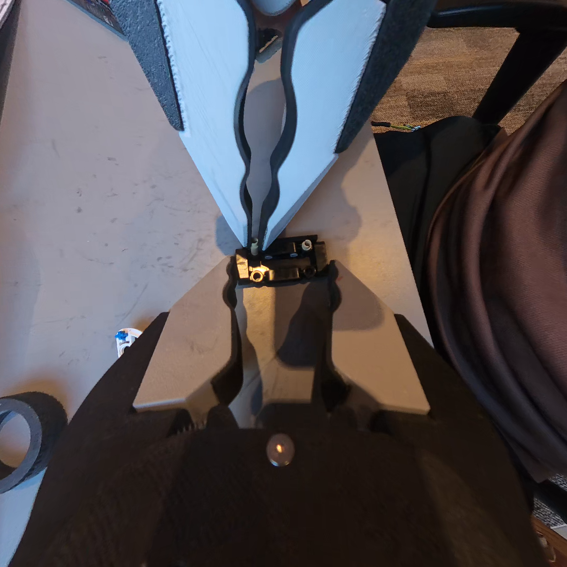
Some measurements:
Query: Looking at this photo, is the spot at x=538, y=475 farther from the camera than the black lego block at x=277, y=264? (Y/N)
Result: Y.
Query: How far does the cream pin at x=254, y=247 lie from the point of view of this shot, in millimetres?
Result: 142 mm.
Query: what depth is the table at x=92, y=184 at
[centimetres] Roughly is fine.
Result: 16 cm.
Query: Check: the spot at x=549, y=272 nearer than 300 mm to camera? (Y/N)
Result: Y.
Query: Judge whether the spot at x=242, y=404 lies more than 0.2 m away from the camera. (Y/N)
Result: N.
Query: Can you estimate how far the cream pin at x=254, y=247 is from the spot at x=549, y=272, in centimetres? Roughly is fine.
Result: 18 cm.
